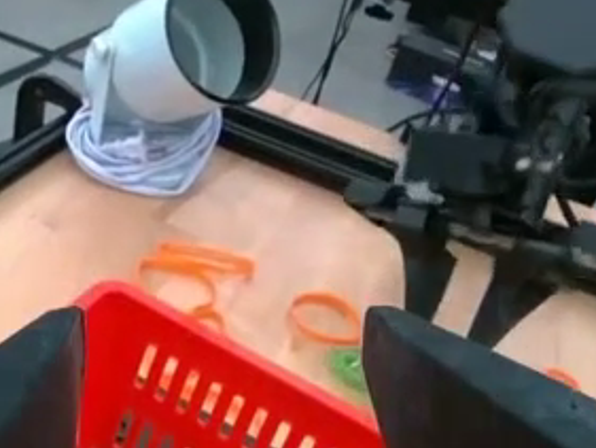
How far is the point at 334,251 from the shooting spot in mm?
592

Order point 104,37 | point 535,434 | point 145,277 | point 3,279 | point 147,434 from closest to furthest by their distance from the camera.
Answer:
point 535,434 < point 147,434 < point 3,279 < point 145,277 < point 104,37

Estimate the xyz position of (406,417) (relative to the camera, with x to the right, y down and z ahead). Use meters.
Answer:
(0.014, 0.026, 0.096)

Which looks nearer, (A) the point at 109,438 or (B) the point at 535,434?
(B) the point at 535,434

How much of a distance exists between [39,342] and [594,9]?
366mm

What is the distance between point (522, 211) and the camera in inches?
16.41

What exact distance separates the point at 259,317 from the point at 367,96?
2.60 m

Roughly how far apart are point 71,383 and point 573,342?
55.9cm

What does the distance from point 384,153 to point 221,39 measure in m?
0.26

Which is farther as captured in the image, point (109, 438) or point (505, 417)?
point (109, 438)

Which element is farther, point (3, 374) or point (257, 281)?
point (257, 281)

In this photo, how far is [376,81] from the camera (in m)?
3.16

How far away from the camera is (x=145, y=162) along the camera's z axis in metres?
0.57

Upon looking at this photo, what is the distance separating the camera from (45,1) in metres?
3.18

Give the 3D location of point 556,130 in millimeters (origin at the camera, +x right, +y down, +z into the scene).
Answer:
(137, -51, 406)

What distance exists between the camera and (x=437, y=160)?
42.1 cm

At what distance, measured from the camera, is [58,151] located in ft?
1.92

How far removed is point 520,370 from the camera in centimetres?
8.7

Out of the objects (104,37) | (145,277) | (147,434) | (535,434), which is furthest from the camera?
(104,37)

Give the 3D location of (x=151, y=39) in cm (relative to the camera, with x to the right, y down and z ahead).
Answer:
(-10.8, -13.6, 49.3)

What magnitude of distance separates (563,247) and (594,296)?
269 millimetres

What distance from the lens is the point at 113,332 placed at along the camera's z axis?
0.19 metres

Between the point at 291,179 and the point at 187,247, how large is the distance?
16.8 cm
